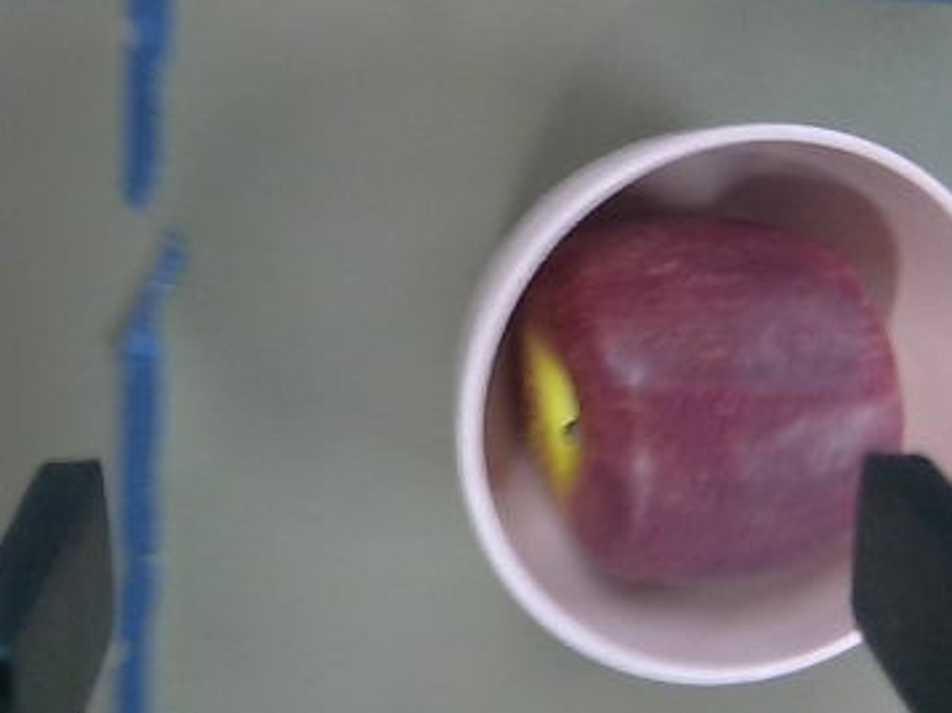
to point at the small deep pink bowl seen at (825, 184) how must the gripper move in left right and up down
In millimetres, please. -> right 82 mm and up 17 mm
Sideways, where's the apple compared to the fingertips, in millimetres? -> right 47 mm
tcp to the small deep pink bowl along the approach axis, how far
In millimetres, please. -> 122 mm
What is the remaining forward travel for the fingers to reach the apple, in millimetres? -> 79 mm
